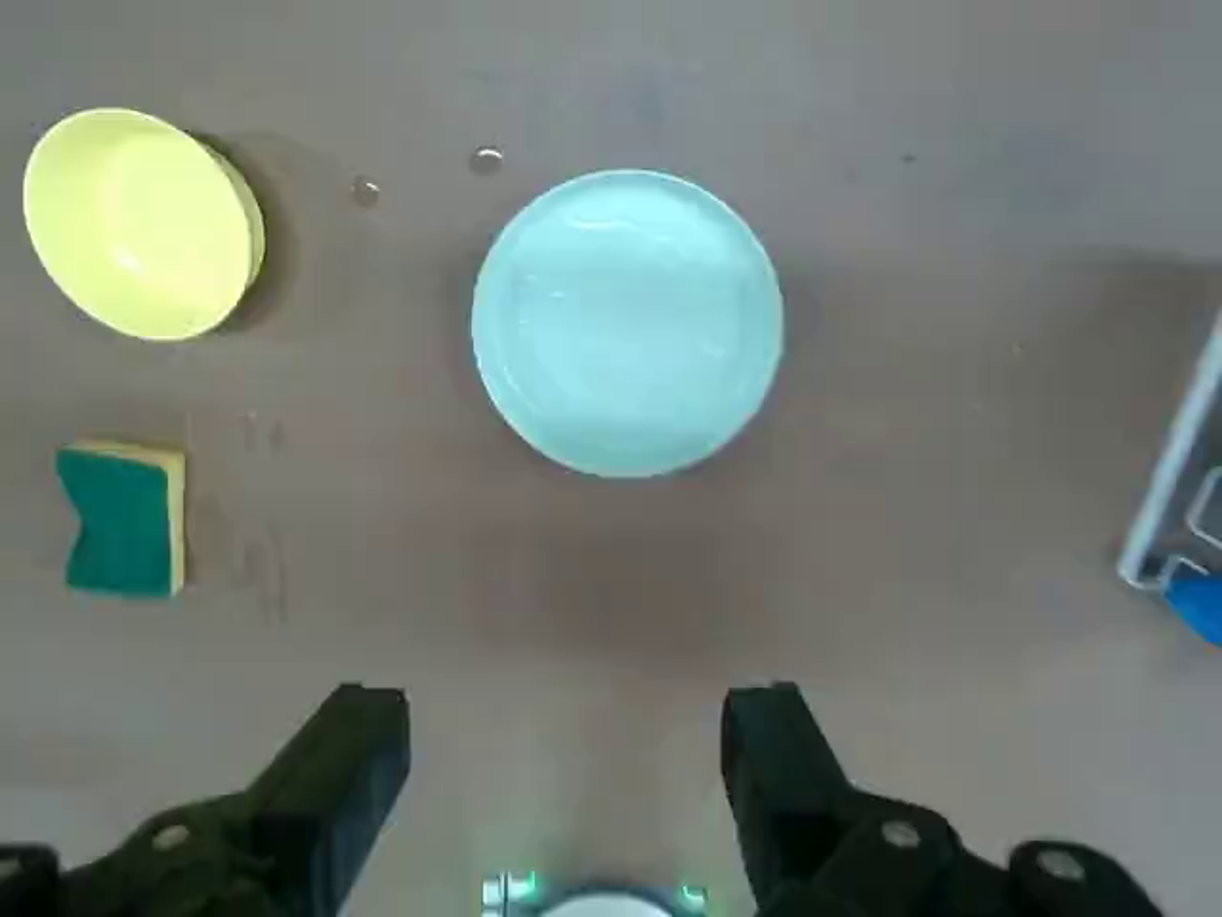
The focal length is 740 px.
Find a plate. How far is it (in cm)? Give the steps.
Pixel: (629, 321)
Endpoints: (470, 333), (783, 314)
Size in the image = √((783 − 470)² + (333 − 314)²) = 314 px
True size ≈ 18.6 cm
Depth = focal length × true size / size in the image = 740 × 18.6 / 314 = 43.8 cm
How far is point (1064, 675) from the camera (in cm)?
55.4
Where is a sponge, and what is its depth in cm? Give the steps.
Pixel: (125, 518)
Endpoints: (79, 519), (184, 519)
Size in the image = 184 − 79 = 105 px
True size ≈ 6.7 cm
Depth = focal length × true size / size in the image = 740 × 6.7 / 105 = 47.2 cm
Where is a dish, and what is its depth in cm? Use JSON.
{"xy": [140, 224], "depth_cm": 42.9}
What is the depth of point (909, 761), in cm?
58.6
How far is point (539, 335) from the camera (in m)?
0.456
